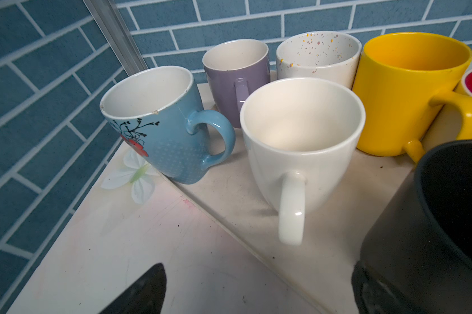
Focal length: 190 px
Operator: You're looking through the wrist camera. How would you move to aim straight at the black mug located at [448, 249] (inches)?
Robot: Lining up the fingers on the black mug located at [448, 249] means moving them 2.9 inches right and 1.0 inches up.
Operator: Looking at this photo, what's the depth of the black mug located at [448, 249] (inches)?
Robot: In camera coordinates, the black mug located at [448, 249] has a depth of 2.9 inches.
